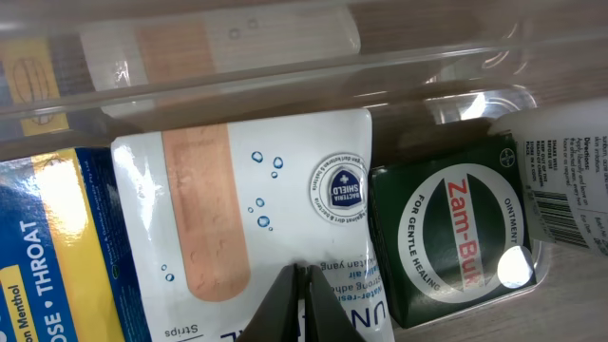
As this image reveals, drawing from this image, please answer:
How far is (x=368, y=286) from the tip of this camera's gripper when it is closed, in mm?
22

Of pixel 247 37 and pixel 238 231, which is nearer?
pixel 238 231

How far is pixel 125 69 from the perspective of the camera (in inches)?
4.73

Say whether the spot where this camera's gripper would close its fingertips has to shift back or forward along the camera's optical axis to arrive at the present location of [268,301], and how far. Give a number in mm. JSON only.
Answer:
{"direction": "back", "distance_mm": 26}

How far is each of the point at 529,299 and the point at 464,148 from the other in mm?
107

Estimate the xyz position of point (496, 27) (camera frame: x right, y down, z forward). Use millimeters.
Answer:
(94, -71, 149)

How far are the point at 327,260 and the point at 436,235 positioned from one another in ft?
0.16

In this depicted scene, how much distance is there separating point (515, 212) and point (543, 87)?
7.8 cm

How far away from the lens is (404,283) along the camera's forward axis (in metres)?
0.12

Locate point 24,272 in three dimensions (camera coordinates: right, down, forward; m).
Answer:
(-0.082, 0.029, 0.090)

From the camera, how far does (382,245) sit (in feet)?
0.38

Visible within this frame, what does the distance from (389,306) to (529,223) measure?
0.07 meters

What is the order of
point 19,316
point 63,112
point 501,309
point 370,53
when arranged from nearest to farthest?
point 19,316 → point 63,112 → point 370,53 → point 501,309

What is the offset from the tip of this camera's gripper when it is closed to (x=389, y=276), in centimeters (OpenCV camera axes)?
(3.3, 0.6, 2.2)

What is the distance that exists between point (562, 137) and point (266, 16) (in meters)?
0.12

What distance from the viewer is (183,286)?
0.09 metres

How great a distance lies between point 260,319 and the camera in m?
0.06

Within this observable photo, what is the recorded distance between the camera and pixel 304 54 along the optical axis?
0.13m

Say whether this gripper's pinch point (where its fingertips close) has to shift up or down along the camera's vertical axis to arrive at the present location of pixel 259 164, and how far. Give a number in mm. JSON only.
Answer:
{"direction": "up", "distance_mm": 36}

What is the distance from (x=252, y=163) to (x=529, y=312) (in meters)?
0.17

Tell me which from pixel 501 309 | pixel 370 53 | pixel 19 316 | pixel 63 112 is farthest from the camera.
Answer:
pixel 501 309

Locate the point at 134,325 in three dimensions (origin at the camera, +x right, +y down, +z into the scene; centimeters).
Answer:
(-5.6, 5.1, 10.1)

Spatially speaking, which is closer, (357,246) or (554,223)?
(357,246)

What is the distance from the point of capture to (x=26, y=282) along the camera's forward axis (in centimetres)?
9.0

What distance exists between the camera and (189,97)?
12.5cm

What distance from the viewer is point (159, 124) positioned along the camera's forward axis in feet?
0.41

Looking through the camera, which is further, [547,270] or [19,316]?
[547,270]
